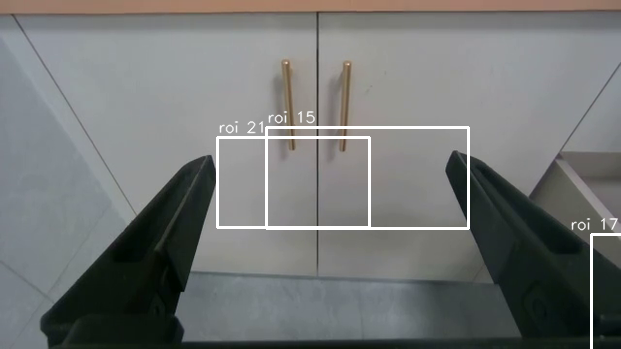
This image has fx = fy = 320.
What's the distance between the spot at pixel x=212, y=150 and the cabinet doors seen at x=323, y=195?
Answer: Close to 22 cm.
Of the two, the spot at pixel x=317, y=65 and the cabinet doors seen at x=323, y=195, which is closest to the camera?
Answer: The spot at pixel x=317, y=65 is closer.
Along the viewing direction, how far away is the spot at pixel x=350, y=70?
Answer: Its depth is about 42 cm.
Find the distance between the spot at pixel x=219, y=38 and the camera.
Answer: 41 cm from the camera.
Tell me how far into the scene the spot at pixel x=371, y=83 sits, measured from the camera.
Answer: Looks like 45 cm.
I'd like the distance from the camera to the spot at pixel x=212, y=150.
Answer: About 54 cm.
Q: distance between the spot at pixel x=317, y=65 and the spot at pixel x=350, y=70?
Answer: Best guess: 5 cm.
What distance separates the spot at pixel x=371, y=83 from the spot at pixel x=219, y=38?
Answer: Approximately 21 cm.
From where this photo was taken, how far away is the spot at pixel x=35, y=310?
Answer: 49 cm or so.
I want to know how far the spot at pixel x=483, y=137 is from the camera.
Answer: About 50 cm from the camera.
